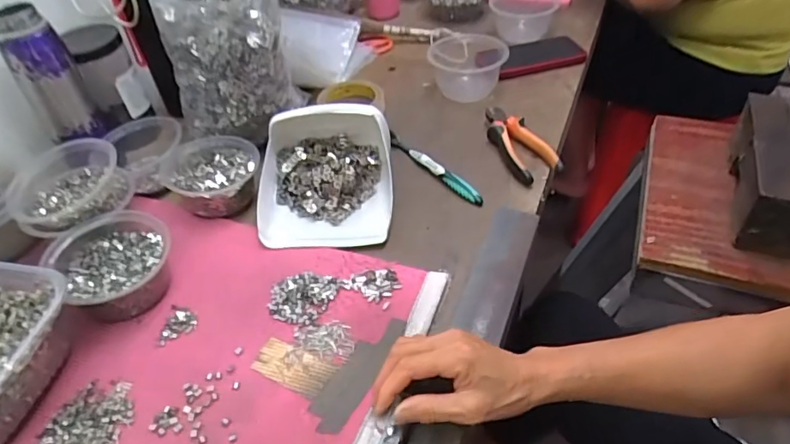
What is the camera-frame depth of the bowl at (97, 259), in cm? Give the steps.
Edge pixels: (39, 264), (169, 264)
True span parallel to the image plane: about 13.1 cm
Apparent span = 169 - 39 = 130 px
Focal length: about 530 px
Distance from the camera = focal length * true span / apparent span = 530 * 13.1 / 130 = 53.4 cm
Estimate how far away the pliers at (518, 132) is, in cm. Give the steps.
Edge pixels: (499, 107), (552, 170)
True span parallel to the image plane: about 10.8 cm
Apparent span = sqrt((552 - 499)^2 + (170 - 107)^2) = 82 px
Distance from the camera = focal length * true span / apparent span = 530 * 10.8 / 82 = 69.8 cm
